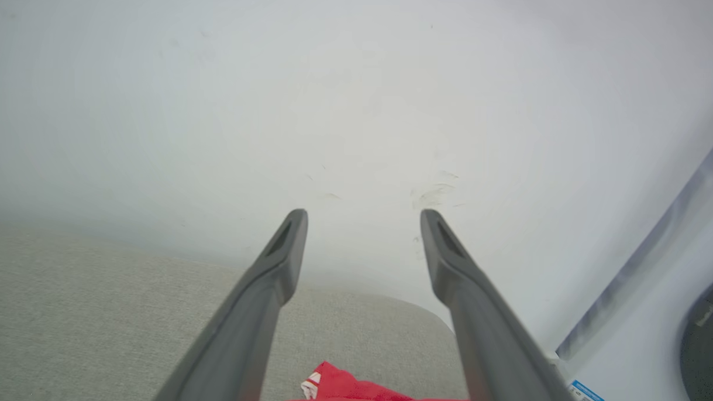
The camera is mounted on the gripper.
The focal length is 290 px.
If I'm looking through this camera, how far away is the surface at (x=135, y=9)? No need to be exact.
41 cm
If I'm looking through this camera, how far away is the surface at (x=540, y=118)? No need to be exact.
51 cm
If I'm looking through this camera, how far away is the surface at (x=568, y=356)? No need to be exact.
73 cm
If I'm looking through this camera, how far away is the surface at (x=90, y=201)? No need to be exact.
52 cm
If I'm looking through this camera, how far away is the surface at (x=186, y=148)? No need to be exact.
50 cm
If I'm looking through this camera, how far away is the surface at (x=78, y=206)? No need to be exact.
52 cm
